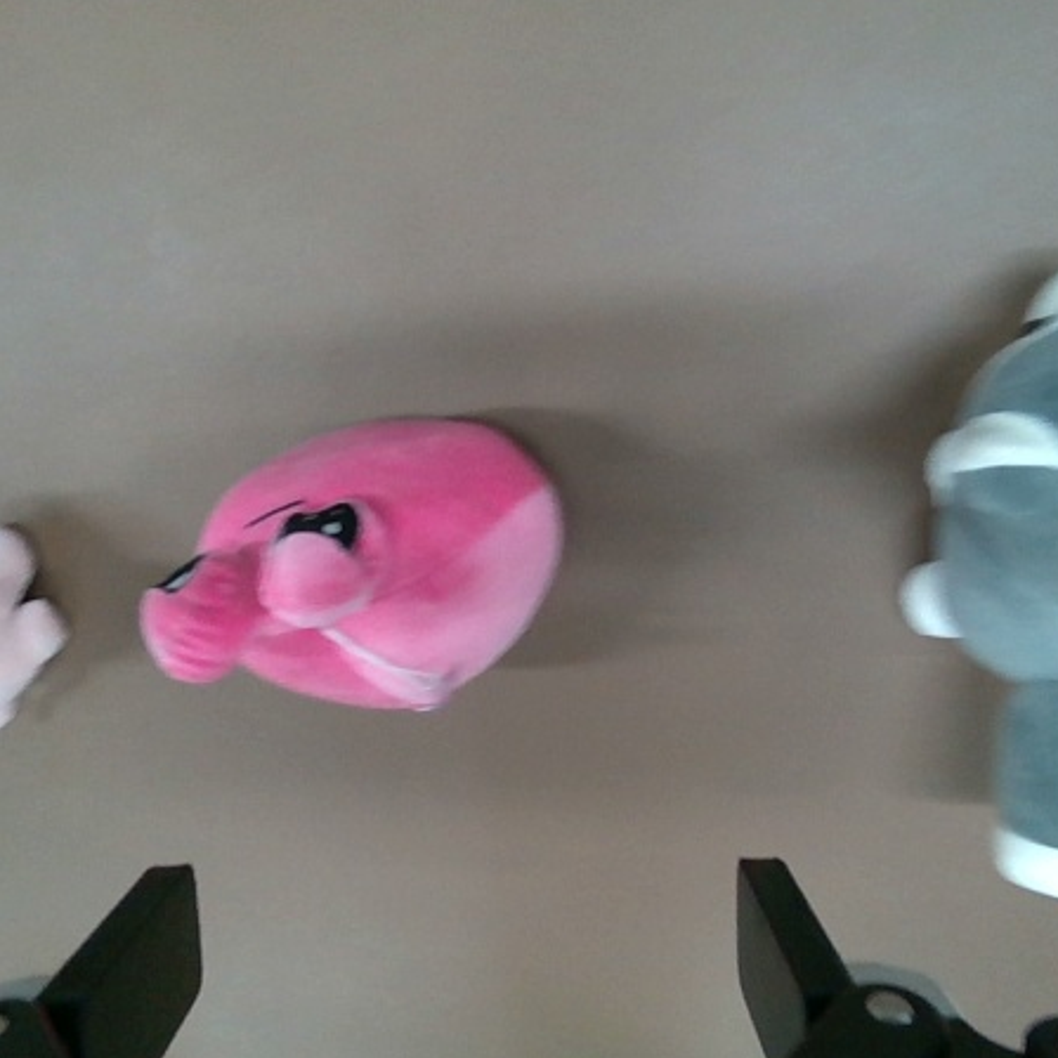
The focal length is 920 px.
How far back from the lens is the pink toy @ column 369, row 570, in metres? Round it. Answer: 0.37 metres
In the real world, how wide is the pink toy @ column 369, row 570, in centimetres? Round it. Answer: 18 centimetres
